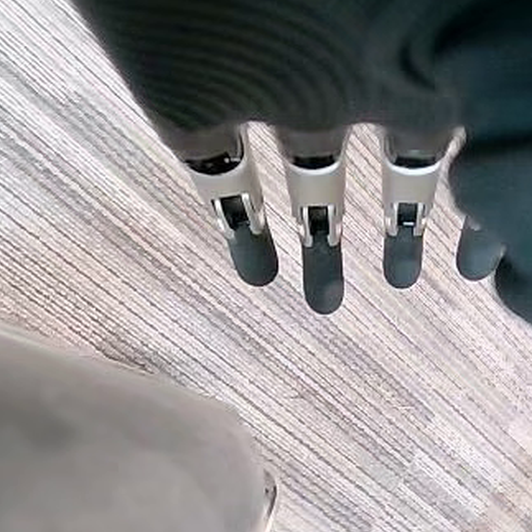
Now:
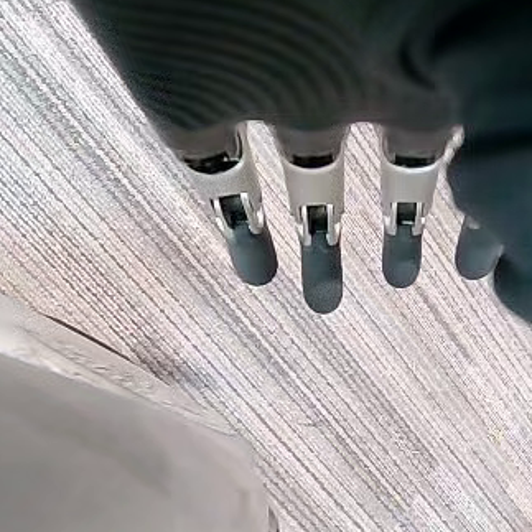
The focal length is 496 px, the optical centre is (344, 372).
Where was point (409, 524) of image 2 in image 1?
[412, 479]
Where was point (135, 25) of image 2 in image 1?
on the gripper
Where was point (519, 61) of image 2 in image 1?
on the gripper
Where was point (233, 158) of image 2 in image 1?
on the gripper
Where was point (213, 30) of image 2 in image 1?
on the gripper
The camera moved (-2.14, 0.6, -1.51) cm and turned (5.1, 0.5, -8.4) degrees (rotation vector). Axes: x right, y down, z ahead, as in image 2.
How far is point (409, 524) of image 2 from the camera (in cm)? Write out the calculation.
Match in image 1: (412, 479)
Lens distortion: small
Corrected for the turn = (412, 479) rotated by (-5.1, -0.5, 8.4) degrees = (389, 535)
Parallax in x = 389 - 409 = -20 px
Pixels from centre = 389 - 344 = 45 px
Depth = (focal length · move right - pixels from centre · move ahead) / parallax = (496 · (-2.14) - 45 · (-1.51)) / (-20) = (-1061.44 - (-67.95)) / (-20) = -993.49 / (-20) = 49.7 cm
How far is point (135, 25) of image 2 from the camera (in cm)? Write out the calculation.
Match in image 1: it moves with the camera, so can't triangulate
Depth ≈ 6.2 cm
